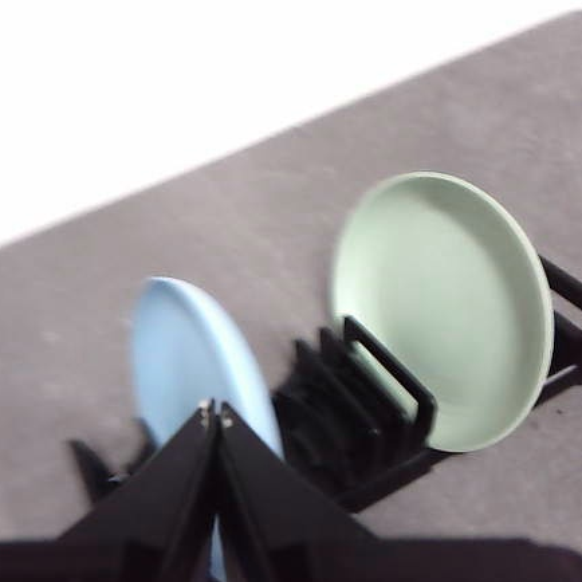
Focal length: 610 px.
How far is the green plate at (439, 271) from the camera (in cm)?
44.1
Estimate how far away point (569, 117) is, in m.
0.771
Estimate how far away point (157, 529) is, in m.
0.080
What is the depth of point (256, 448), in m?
0.105
